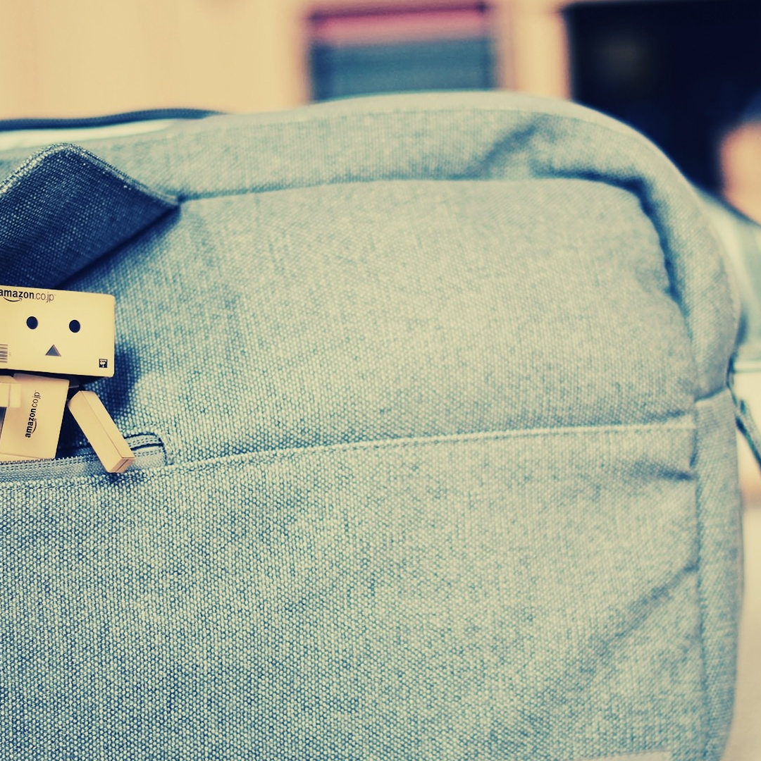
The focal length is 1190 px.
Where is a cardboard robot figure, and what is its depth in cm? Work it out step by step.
Location: (42, 370)
Edges: (10, 286), (110, 471)
Span in pixels = √((110 − 10)² + (471 − 286)²) = 210 px
Real span ≈ 5.8 cm
Depth = focal length × real span / span in pixels = 1190 × 5.8 / 210 = 32.9 cm
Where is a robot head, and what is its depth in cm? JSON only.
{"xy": [39, 332], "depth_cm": 32.6}
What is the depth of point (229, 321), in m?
0.352
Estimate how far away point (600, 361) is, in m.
0.363
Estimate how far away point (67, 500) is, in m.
0.338
